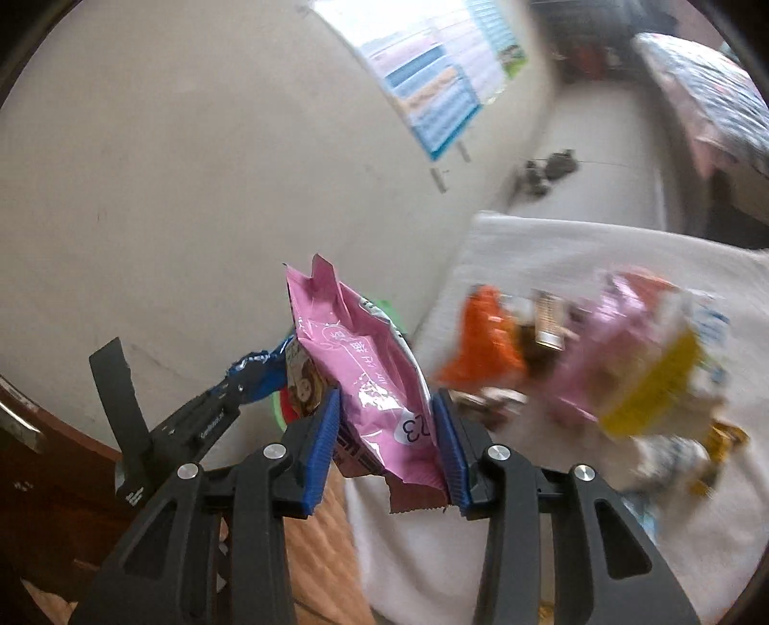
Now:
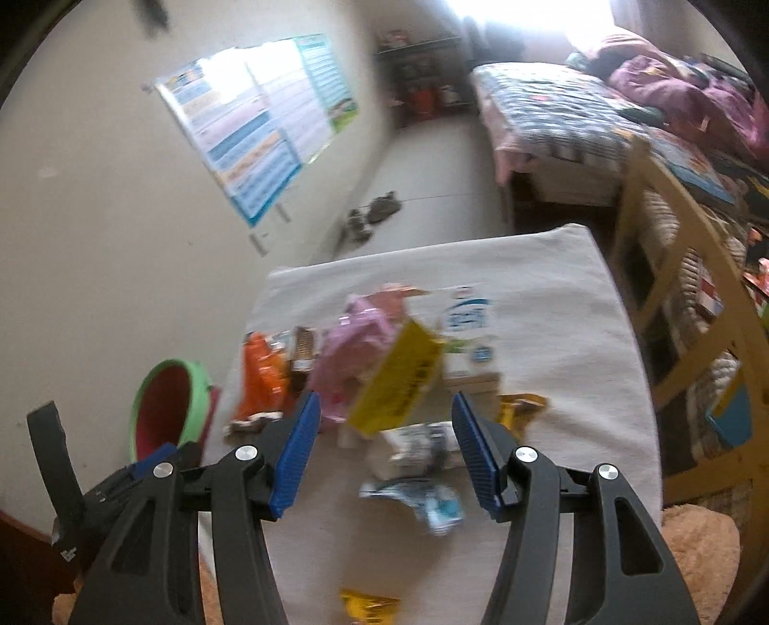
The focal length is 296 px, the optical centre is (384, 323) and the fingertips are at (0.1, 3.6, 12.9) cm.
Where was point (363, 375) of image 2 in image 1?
[615, 368]
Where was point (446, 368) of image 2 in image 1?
[691, 382]
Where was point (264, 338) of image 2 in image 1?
[494, 294]
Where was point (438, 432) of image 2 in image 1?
[674, 449]
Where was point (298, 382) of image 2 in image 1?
[539, 358]
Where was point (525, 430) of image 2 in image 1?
[721, 462]
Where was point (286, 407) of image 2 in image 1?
[528, 387]
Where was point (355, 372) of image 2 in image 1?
[609, 363]
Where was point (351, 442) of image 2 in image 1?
[592, 442]
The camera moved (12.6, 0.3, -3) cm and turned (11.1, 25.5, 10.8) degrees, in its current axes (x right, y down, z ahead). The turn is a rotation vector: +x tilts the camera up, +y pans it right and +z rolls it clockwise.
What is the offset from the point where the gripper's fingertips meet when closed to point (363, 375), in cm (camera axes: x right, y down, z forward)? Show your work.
In image 1: (615, 368)
Lens distortion: too large to triangulate
Depth by eye ≈ 28.8 cm
Right of the camera = (x - centre x) × depth / focal length = (363 - 384) × 28.8 / 296 = -2.0 cm
Down from the camera = (y - centre y) × depth / focal length = (375 - 323) × 28.8 / 296 = 5.1 cm
Offset = (right, down, depth) - fingertips = (-2.0, 5.1, 28.8) - (0.1, 3.6, 12.9) = (-2.1, 1.5, 15.9) cm
Between the fingers? no
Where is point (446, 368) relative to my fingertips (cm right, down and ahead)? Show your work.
In image 1: (691, 382)
Lens distortion: too large to triangulate
Depth by eye ≈ 26.1 cm
Right of the camera ≈ 5.6 cm
Down from the camera ≈ 4.1 cm
Offset = (right, down, depth) - fingertips = (5.6, 4.1, 26.1) - (0.1, 3.6, 12.9) = (5.5, 0.5, 13.2) cm
Between the fingers? no
